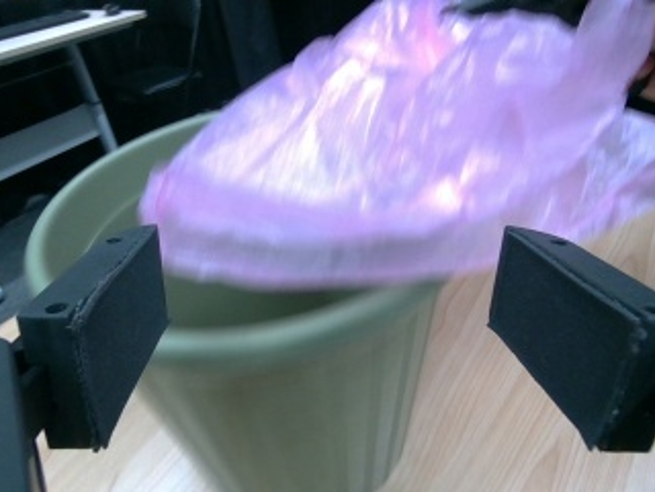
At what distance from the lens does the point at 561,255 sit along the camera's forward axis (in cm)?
8.4

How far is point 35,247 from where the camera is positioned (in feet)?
0.634

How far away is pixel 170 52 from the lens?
2093 mm

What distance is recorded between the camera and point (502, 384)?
345mm

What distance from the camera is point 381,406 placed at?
0.708ft

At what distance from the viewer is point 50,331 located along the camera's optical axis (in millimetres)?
60

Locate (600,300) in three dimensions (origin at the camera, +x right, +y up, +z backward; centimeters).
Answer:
(4.2, -0.8, -7.2)

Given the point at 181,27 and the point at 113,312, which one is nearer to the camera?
the point at 113,312

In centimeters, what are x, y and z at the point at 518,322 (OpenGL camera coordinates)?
(3.8, -1.5, -9.2)

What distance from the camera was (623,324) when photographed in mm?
68

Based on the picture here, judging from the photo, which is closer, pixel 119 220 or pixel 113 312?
pixel 113 312

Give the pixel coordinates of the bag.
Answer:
(402,154)

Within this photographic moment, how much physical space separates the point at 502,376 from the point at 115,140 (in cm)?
206.4

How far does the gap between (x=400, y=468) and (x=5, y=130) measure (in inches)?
79.78

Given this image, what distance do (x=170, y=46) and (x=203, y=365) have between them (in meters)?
2.286

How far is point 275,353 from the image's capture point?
5.76 inches

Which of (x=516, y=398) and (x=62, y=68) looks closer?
(x=516, y=398)

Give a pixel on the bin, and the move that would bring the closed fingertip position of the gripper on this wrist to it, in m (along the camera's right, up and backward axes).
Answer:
(289,400), offset (-0.016, -0.053, -0.060)

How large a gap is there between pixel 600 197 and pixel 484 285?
0.834 feet
